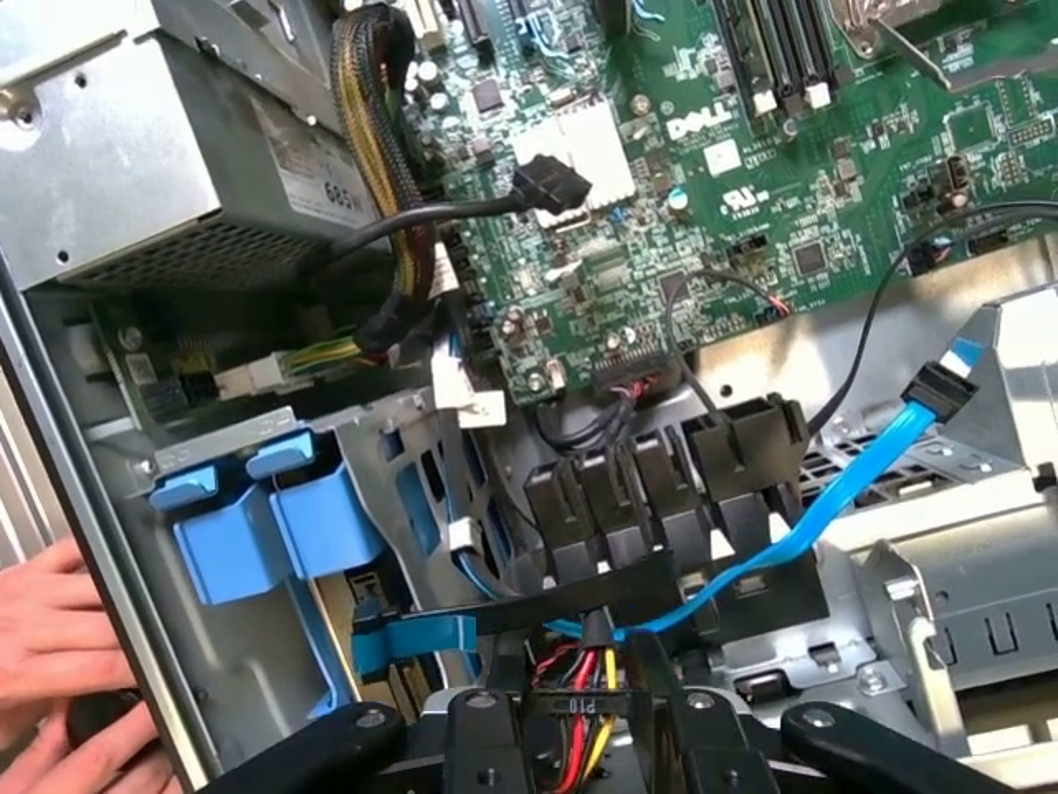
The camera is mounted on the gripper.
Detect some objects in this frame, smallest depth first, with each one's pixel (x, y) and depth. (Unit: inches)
blue plastic drive bracket: [293, 452]; 6.8 in
black cable connector: [938, 387]; 7.0 in
blue plastic drive bracket: [200, 483]; 7.1 in
blue plastic drive bracket: [324, 528]; 7.1 in
blue plastic drive bracket: [237, 551]; 7.3 in
blue plastic drive bracket: [338, 693]; 8.5 in
thin black cable: [435, 212]; 8.6 in
black cable connector: [548, 184]; 9.3 in
green motherboard: [757, 139]; 11.1 in

